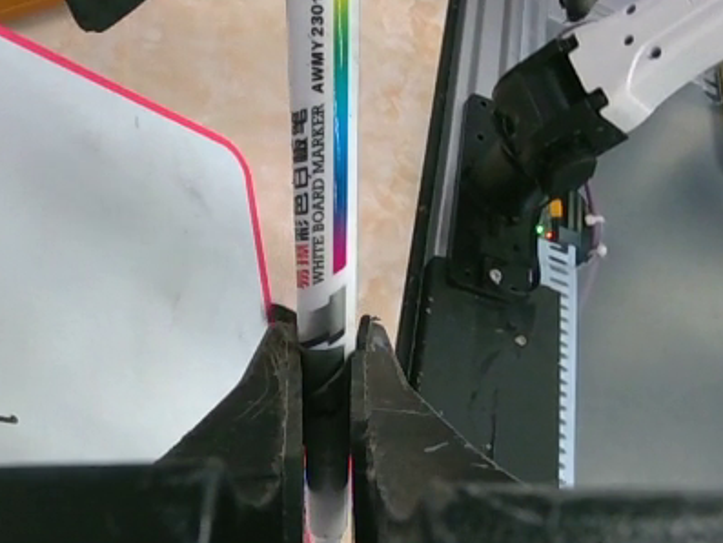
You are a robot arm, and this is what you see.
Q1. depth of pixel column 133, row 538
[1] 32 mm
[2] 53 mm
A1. 1

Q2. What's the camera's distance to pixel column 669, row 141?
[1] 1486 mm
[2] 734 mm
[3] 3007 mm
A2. 2

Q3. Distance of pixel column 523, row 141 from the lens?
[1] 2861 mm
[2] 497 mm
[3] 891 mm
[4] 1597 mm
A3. 2

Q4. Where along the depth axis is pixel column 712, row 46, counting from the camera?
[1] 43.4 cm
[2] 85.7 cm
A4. 1

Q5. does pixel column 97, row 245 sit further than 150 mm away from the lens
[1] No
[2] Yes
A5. 2

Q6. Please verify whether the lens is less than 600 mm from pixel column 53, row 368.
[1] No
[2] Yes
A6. 2

